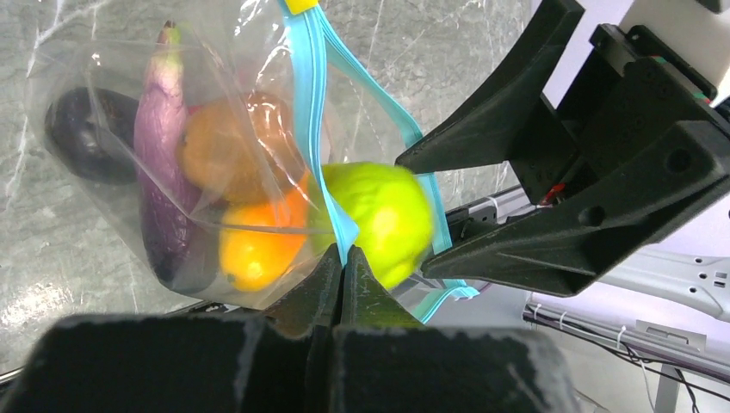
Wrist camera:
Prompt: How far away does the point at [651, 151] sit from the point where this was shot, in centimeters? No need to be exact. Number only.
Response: 13

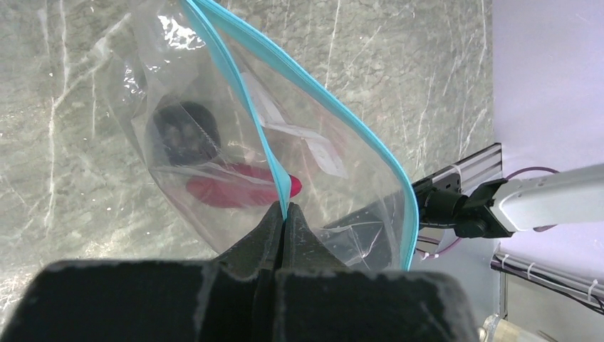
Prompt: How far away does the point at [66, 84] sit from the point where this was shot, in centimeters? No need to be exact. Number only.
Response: 26

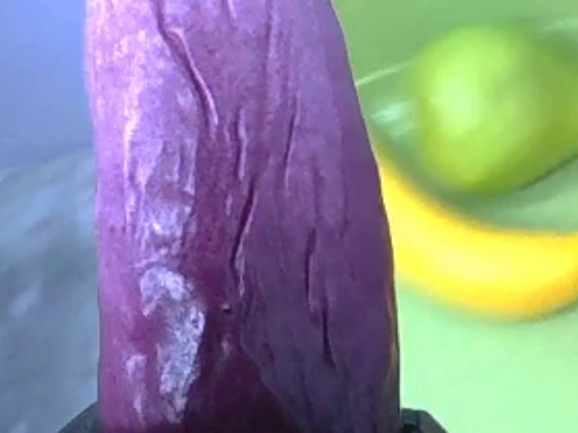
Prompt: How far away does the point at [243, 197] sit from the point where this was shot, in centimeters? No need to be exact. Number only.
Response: 11

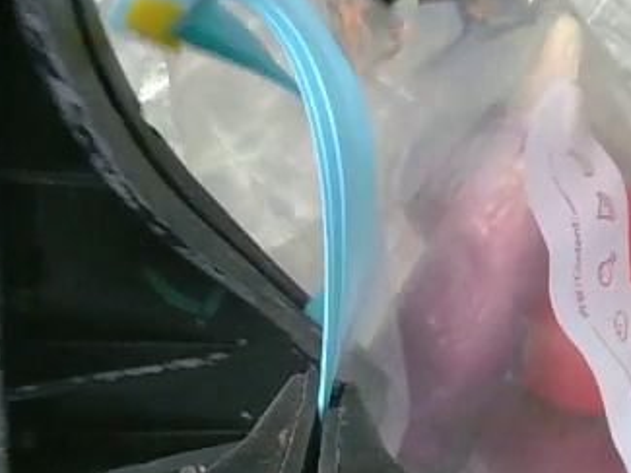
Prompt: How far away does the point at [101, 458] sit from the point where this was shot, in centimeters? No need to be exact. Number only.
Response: 16

